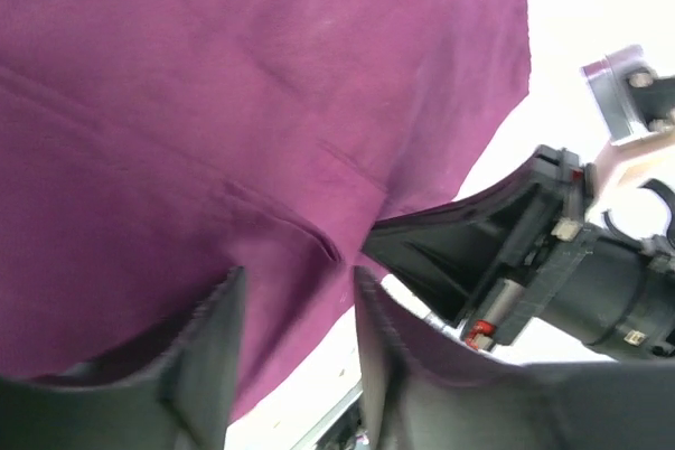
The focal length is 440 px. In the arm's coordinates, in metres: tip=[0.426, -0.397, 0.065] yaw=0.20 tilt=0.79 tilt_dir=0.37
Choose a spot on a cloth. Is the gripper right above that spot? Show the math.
Cloth: pixel (194, 101)
Where the gripper would land: (245, 224)
Error right in the picture ≈ -0.004 m
Error up in the picture ≈ 0.048 m
Picture right, in the arm's axes = (cos(yaw), sin(yaw)) = (cos(0.20), sin(0.20)) = (0.980, 0.199)
Picture up, in the arm's axes = (-sin(yaw), cos(yaw)) = (-0.199, 0.980)
Move = error right × picture right + error up × picture up = -0.004 × (0.980, 0.199) + 0.048 × (-0.199, 0.980) = (-0.013, 0.046) m
Target = tip + move = (0.426, -0.397) + (-0.013, 0.046) = (0.413, -0.351) m
Distance to move = √((-0.013)² + 0.046²) = 0.048 m
Lined up (within 0.02 m)? 0.048 ≥ 0.02, so no
